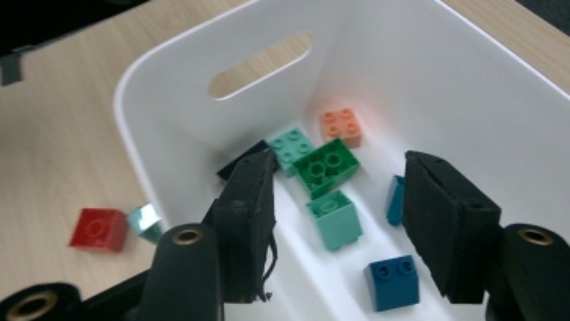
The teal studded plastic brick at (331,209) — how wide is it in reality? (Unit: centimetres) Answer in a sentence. The true width of the teal studded plastic brick at (331,209) is 3.0cm.
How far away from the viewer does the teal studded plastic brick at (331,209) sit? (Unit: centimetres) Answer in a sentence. From where the picture was taken, the teal studded plastic brick at (331,209) is about 26.1cm away.
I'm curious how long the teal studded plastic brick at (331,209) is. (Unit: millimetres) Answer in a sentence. A ruler laid along the teal studded plastic brick at (331,209) would read about 42mm.
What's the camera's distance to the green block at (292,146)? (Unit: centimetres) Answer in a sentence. Relative to the camera, the green block at (292,146) sits at a depth of 29.0cm.
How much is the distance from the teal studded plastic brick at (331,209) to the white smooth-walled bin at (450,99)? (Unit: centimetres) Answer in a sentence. The distance separating the teal studded plastic brick at (331,209) and the white smooth-walled bin at (450,99) is roughly 11.5cm.
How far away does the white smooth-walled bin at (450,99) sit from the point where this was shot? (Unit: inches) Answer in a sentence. The distance from the camera to the white smooth-walled bin at (450,99) is 8.8in.
